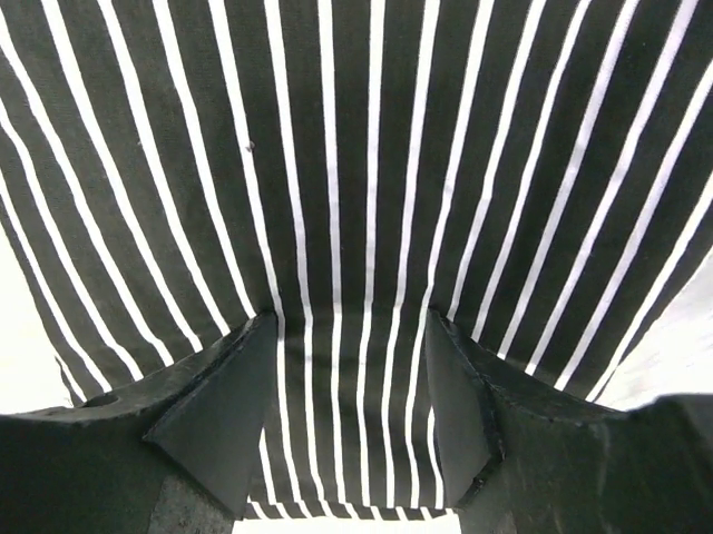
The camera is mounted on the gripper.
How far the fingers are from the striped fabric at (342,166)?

5.5 cm

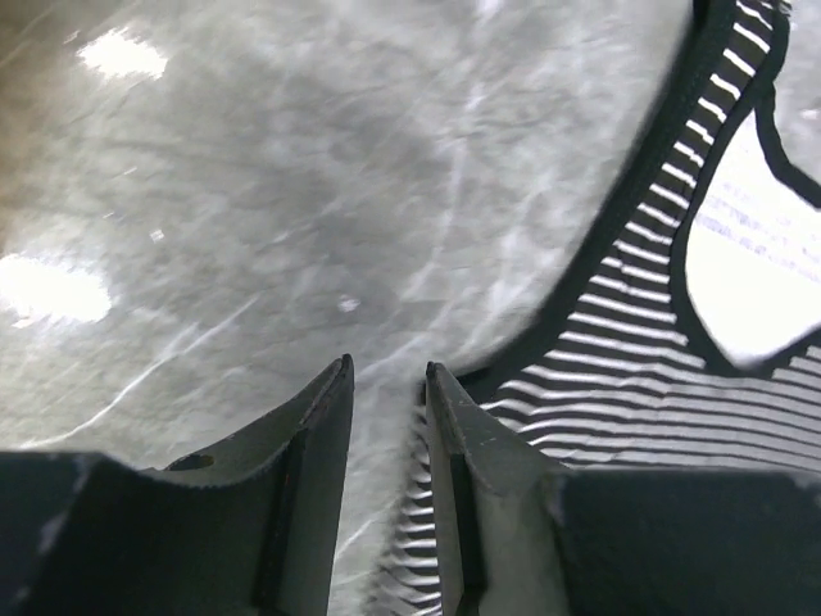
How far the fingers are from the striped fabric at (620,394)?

17.2 cm

